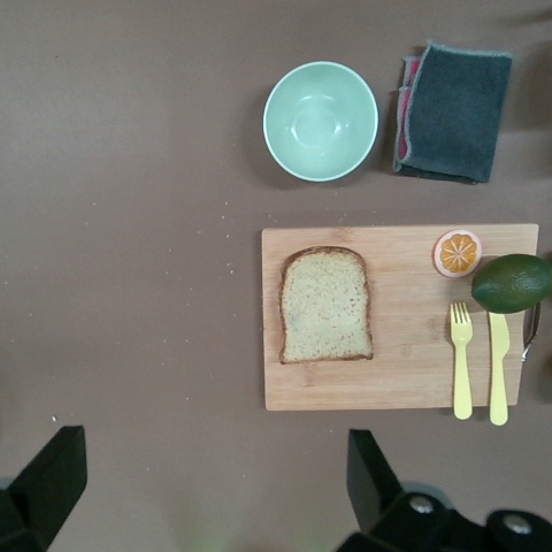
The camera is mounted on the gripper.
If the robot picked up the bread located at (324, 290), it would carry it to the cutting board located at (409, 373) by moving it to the right in the frame.
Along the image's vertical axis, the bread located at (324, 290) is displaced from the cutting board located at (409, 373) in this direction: up.
